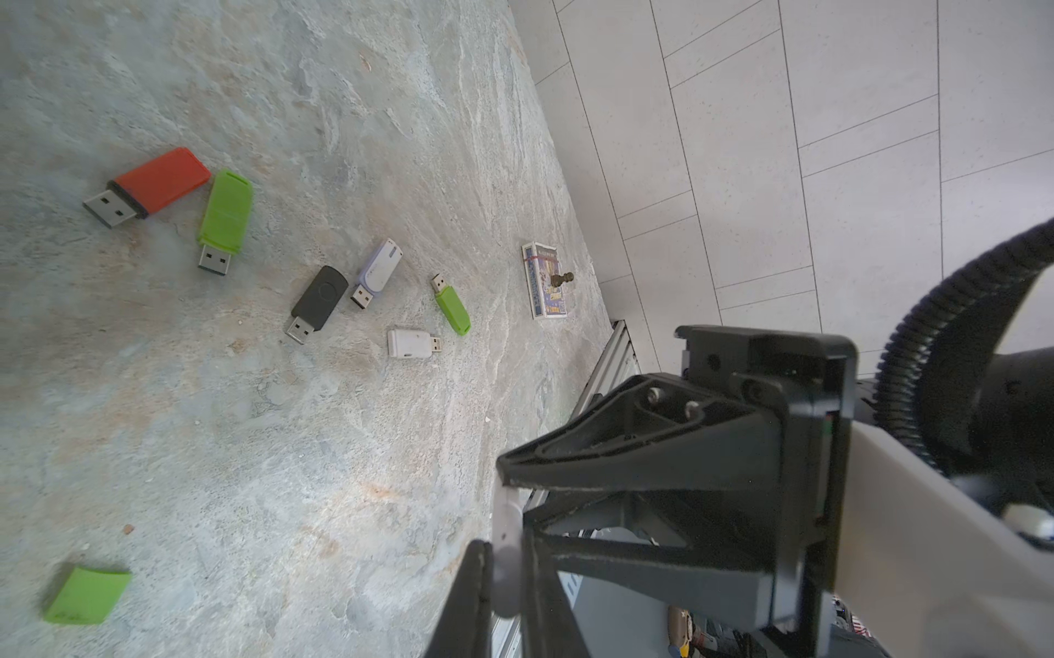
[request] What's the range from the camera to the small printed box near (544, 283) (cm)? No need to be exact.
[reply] 45
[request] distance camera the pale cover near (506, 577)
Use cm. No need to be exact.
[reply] 8
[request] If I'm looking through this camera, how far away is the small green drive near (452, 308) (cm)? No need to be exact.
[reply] 33
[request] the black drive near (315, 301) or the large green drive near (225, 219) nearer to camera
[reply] large green drive
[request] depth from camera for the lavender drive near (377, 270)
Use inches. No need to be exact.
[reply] 10
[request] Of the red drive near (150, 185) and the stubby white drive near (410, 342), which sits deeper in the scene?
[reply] stubby white drive
